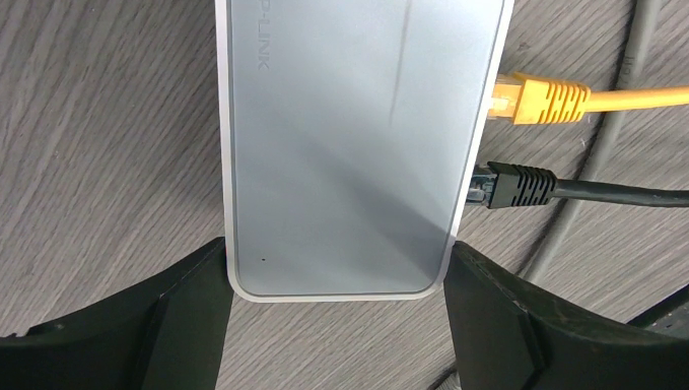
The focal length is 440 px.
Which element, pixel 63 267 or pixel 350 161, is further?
pixel 63 267

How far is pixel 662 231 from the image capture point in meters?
0.193

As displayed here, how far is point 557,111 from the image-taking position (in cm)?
12.7

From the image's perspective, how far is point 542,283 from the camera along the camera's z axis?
0.669 feet

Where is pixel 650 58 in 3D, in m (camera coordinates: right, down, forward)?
(0.103, -0.046, 0.145)

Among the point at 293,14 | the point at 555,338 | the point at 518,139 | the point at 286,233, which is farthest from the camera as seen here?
the point at 518,139

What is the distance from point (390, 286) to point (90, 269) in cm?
11.6

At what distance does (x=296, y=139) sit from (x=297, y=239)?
0.031 metres

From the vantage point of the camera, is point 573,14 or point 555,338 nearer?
point 555,338

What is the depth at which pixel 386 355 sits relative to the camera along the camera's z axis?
22.3 centimetres

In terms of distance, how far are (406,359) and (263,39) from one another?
18.2 cm

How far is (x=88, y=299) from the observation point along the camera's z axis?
178 millimetres

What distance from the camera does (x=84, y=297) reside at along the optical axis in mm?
177

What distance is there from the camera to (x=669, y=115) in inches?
6.24

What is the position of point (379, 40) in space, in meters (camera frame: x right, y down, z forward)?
(0.008, -0.037, 0.103)

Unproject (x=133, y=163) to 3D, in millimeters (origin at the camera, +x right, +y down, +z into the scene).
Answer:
(-70, -11, 146)

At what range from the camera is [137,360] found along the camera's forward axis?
0.257 feet

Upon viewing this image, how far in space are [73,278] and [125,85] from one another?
87 mm

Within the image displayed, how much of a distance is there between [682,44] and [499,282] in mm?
113

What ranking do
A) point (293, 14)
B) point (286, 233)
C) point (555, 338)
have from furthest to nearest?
point (286, 233) > point (293, 14) > point (555, 338)

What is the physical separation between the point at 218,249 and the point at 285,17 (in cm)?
6.8

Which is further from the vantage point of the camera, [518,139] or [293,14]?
[518,139]

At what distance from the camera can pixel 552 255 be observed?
193mm
